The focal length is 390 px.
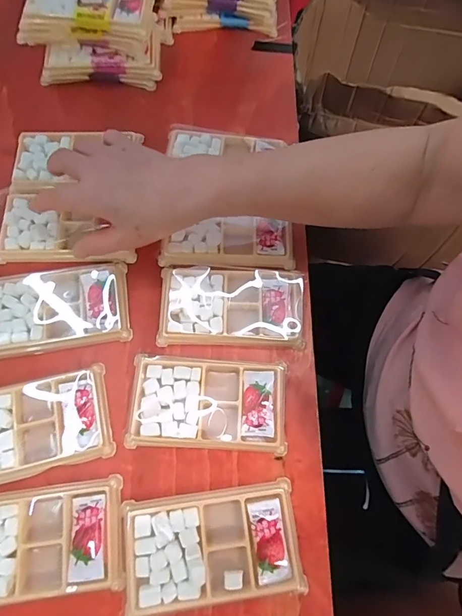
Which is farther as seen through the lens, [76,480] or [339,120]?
[339,120]

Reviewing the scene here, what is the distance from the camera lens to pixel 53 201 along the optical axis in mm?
338

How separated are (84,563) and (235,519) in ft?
0.388

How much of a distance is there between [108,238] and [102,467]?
19.7cm

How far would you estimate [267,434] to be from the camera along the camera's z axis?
333 mm

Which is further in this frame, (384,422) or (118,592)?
(384,422)

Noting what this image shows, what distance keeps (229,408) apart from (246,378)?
1.20 inches

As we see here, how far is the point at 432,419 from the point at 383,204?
0.180 m

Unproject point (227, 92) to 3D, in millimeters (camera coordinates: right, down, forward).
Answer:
(-4, -270, 488)

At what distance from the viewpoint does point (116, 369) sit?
359 millimetres

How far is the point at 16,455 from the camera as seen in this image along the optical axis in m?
0.323

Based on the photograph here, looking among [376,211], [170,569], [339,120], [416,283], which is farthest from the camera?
[339,120]

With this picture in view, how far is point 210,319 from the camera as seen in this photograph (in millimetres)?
369

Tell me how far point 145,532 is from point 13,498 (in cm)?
11.0

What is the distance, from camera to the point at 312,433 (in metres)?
0.346

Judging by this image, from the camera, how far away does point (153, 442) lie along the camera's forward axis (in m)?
0.333

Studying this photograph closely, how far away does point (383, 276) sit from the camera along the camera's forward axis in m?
0.577

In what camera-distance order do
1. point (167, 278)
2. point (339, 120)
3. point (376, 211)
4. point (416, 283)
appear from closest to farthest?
point (376, 211), point (167, 278), point (416, 283), point (339, 120)

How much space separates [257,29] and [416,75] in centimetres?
48.2

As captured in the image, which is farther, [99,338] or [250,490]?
[99,338]

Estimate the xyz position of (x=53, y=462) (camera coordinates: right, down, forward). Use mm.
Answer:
(-145, 126, 318)

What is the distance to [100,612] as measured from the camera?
0.973 feet

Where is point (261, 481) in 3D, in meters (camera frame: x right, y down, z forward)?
(0.026, 0.148, 0.331)
